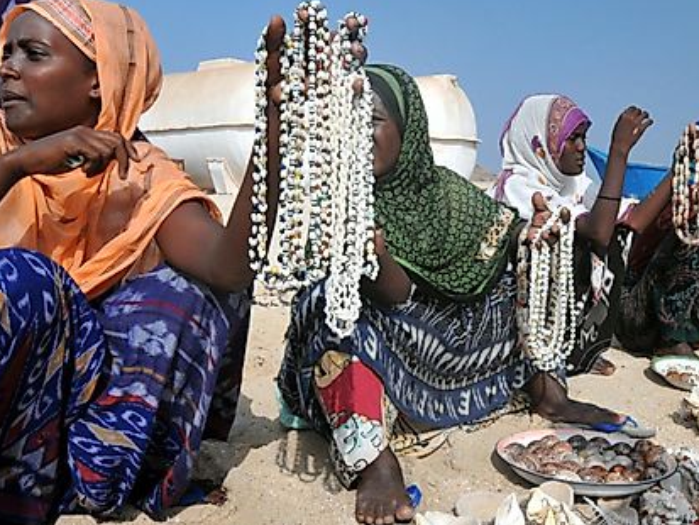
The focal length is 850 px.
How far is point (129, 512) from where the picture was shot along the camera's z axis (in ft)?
8.24

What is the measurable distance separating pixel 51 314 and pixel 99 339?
209mm

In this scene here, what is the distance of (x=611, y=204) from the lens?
3.43 meters

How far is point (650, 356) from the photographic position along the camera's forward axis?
4667 mm

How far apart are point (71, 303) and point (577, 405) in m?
2.15

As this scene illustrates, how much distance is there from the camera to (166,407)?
7.94 feet

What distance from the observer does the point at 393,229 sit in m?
2.98

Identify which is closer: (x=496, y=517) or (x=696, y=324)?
(x=496, y=517)

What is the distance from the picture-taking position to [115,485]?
7.73 ft

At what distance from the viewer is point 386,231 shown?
2974 millimetres

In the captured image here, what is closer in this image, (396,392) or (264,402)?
(396,392)

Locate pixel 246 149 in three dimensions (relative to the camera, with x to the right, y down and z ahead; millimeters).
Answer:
(-1228, -1379, 10668)

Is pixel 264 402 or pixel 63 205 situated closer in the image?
pixel 63 205

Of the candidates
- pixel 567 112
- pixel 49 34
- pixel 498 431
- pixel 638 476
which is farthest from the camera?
pixel 567 112

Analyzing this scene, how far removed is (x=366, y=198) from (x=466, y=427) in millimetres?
1298

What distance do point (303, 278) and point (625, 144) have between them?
1.66 meters

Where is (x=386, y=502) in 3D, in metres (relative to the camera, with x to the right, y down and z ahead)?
(0.12, 0.72, 2.61)

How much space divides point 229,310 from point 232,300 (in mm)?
30

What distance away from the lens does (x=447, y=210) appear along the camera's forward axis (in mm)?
3152

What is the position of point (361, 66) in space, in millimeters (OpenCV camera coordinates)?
(36, -553, 2414)

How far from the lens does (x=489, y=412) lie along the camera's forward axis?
3491 mm

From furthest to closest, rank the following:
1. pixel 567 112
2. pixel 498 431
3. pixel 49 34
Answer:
pixel 567 112 > pixel 498 431 > pixel 49 34

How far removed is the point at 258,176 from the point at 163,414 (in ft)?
2.30
